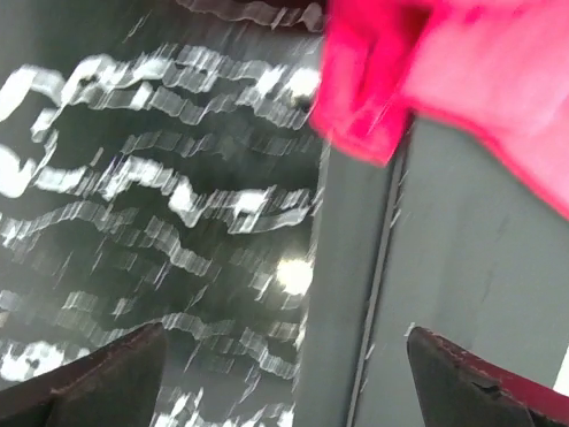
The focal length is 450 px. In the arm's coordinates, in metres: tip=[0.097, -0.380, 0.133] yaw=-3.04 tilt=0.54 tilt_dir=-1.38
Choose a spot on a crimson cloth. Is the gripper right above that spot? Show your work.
Crimson cloth: at (550, 79)
Going straight down, the gripper lands at: (300, 248)
Offset right in the image ≈ 0.106 m
Offset up in the image ≈ 0.088 m
Image right, in the arm's axes = (cos(yaw), sin(yaw)) = (cos(-3.04), sin(-3.04)) = (-0.995, -0.101)
Image up, in the arm's axes = (-sin(yaw), cos(yaw)) = (0.101, -0.995)
Move = offset right × image right + offset up × image up = 0.106 × (-0.995, -0.101) + 0.088 × (0.101, -0.995) = (-0.097, -0.098) m
Goal = tip + move = (0.097, -0.380) + (-0.097, -0.098) = (0.000, -0.478) m
Distance to move = √((-0.097)² + (-0.098)²) = 0.138 m
Lined up (within 0.02 m)? 0.138 ≥ 0.02, so no
